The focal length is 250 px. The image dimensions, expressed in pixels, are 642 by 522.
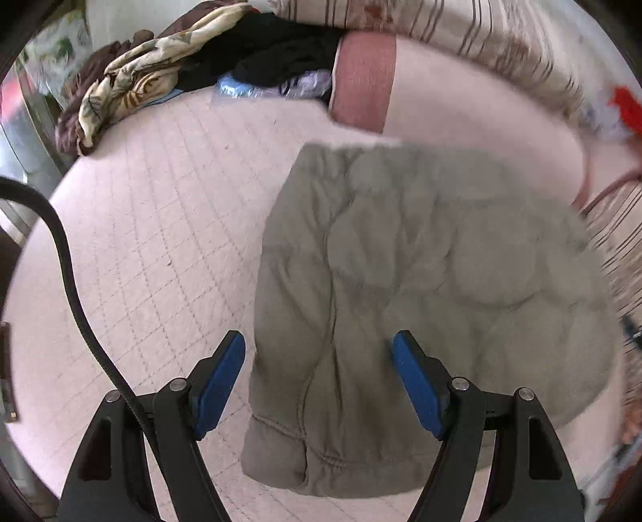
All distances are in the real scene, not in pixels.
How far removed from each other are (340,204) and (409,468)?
0.613 feet

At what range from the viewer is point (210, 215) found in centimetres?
26.2

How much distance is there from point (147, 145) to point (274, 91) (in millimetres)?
261

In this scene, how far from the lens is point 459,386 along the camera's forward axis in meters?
0.067

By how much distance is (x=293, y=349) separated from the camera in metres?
0.126

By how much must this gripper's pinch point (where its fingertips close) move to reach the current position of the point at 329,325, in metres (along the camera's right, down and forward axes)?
(0.006, -0.004, 0.004)

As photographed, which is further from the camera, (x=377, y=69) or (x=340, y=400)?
(x=377, y=69)

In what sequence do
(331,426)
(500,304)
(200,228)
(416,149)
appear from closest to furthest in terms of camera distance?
(331,426) < (500,304) < (416,149) < (200,228)

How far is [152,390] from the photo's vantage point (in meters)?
0.165

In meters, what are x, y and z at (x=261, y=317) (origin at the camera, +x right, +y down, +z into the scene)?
(-0.033, 0.027, 0.136)

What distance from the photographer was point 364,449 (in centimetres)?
10.0

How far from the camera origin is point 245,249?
24.7 centimetres

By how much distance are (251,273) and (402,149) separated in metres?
0.202

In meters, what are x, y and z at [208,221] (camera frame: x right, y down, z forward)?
(-0.128, -0.055, 0.258)

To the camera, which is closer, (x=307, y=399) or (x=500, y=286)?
(x=307, y=399)

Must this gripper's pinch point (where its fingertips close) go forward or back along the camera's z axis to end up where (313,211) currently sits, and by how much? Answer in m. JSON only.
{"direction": "forward", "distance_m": 0.051}

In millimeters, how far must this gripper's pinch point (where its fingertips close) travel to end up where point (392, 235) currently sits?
84

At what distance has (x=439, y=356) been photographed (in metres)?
0.123

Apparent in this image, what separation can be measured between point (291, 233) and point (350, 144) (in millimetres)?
284

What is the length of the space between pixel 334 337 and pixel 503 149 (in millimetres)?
547

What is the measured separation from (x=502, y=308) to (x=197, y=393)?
18.0 cm

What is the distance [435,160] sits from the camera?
0.213 metres

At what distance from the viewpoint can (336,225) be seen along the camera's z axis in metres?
0.174

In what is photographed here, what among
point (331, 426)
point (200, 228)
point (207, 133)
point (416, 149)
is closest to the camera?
point (331, 426)

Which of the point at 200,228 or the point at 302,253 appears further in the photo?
the point at 200,228

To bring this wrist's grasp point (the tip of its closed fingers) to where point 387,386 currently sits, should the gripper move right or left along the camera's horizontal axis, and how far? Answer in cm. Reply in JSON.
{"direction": "right", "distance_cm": 3.6}

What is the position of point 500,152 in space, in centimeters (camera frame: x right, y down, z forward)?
(39.2, -25.3, 38.3)
